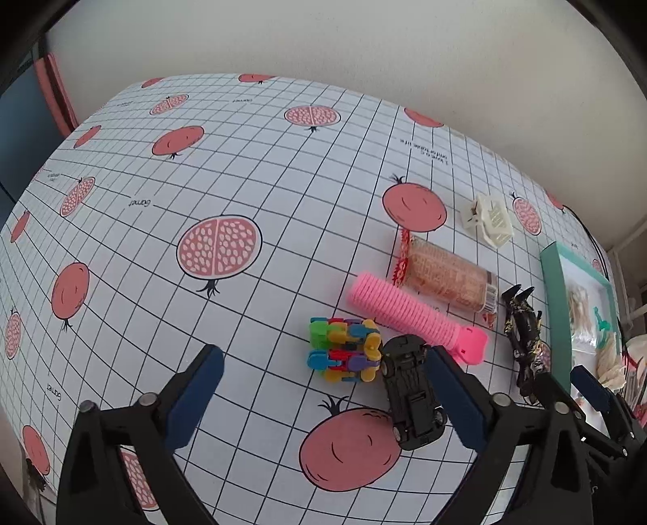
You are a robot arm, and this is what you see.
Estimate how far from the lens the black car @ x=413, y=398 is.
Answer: 13 cm
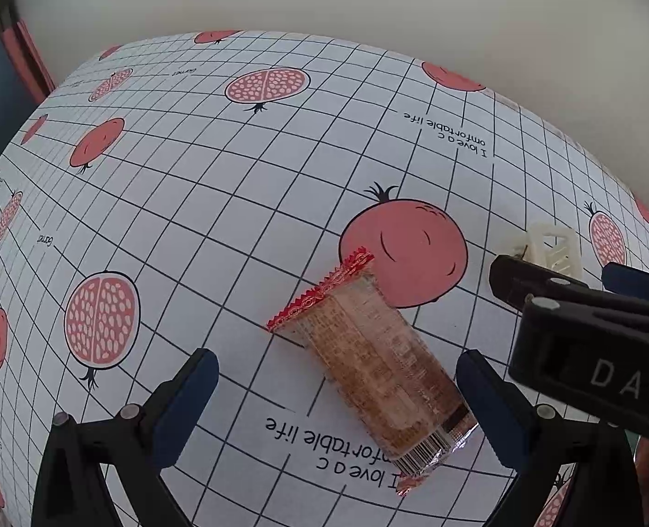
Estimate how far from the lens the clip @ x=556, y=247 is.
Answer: 12 cm
